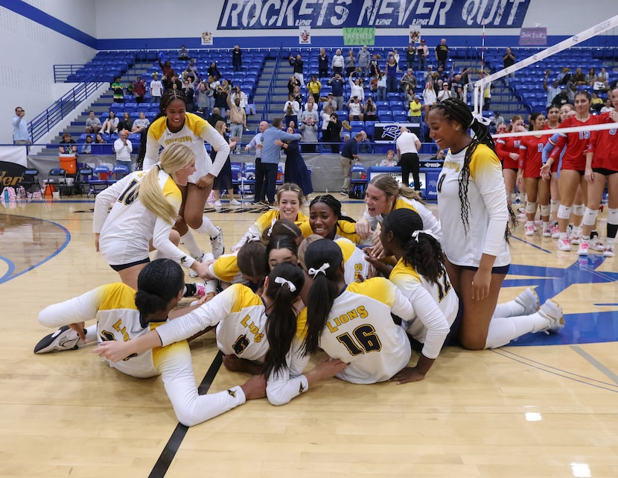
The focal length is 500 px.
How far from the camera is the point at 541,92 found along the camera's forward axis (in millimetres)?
16906

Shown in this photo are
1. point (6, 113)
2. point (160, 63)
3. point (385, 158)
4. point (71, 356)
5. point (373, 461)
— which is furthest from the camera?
point (160, 63)

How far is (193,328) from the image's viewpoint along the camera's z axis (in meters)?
2.36

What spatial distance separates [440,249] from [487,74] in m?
16.3

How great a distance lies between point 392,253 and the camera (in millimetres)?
2908

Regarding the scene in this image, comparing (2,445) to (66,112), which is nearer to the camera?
(2,445)

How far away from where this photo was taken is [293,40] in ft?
70.8

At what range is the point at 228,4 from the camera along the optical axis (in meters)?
21.5

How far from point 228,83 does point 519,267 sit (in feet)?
41.6

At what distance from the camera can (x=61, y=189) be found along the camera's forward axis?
13.1m

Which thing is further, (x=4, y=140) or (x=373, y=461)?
(x=4, y=140)

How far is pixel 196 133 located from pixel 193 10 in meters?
19.7

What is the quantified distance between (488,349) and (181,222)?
8.95 feet

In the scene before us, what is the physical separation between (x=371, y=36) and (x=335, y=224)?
17376 mm

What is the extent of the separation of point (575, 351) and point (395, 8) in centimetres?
2089

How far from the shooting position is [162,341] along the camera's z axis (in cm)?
232

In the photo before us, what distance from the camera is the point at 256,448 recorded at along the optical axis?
205cm

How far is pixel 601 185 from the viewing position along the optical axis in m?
5.47

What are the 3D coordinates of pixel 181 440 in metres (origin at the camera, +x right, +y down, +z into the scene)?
(-0.54, 0.84, 2.12)

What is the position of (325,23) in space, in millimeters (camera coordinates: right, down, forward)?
(708, -9099, 21328)

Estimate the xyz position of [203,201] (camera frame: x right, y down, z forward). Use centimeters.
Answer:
(-95, -34, 456)

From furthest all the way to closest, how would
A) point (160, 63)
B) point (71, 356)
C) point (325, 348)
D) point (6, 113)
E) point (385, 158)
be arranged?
point (160, 63)
point (6, 113)
point (385, 158)
point (71, 356)
point (325, 348)
